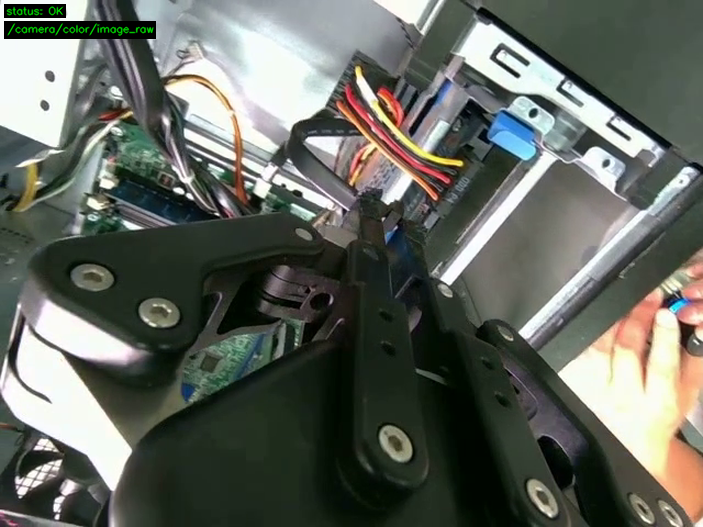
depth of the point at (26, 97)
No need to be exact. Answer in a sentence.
The point at (26, 97) lies at roughly 14 centimeters from the camera.
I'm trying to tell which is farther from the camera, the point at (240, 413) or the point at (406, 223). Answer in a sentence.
Between the point at (240, 413) and the point at (406, 223), the one lying at greater depth is the point at (406, 223).
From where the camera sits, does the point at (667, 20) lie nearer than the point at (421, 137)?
Yes
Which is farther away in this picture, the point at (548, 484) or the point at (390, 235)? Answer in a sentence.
Of the point at (548, 484) and the point at (390, 235), the camera is farther from the point at (390, 235).
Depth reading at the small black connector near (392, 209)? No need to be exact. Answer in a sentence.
The camera's distance to the small black connector near (392, 209) comes out to 16 centimeters.
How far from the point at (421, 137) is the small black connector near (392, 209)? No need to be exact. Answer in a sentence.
The real-world distance between the small black connector near (392, 209) and the point at (421, 137) is approximately 4 centimeters.
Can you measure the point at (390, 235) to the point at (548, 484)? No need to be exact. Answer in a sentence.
The point at (390, 235) and the point at (548, 484) sit about 10 centimeters from each other.
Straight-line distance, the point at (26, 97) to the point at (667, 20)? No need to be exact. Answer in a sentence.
The segment joining the point at (26, 97) and the point at (667, 20) has a length of 19 centimeters.
